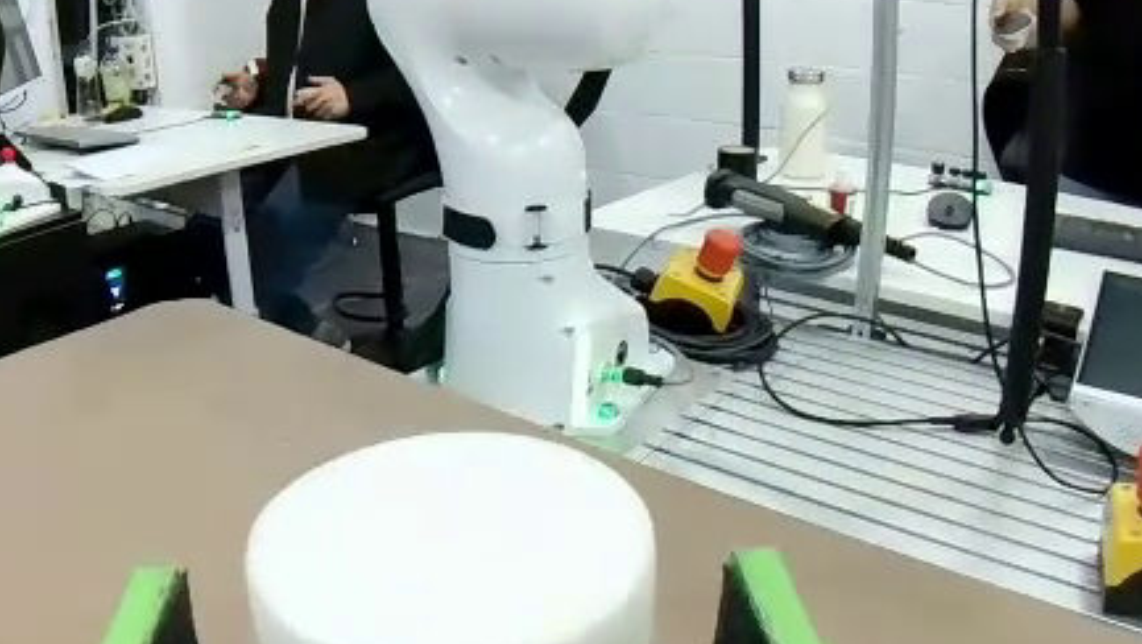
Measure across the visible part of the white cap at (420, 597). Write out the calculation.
Physical span: about 4.8 cm
Edges: (254, 614), (653, 574)
Apparent span = sqrt((653 - 254)^2 + (614 - 574)^2) = 401 px
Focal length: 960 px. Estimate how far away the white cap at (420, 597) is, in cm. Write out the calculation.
Distance from the camera = focal length * physical span / apparent span = 960 * 4.8 / 401 = 11.5 cm
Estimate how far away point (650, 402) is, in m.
0.77
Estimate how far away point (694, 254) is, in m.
0.95
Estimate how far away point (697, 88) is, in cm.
278.4
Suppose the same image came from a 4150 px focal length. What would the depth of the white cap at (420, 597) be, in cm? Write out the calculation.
Distance from the camera = focal length * physical span / apparent span = 4150 * 4.8 / 401 = 49.7 cm
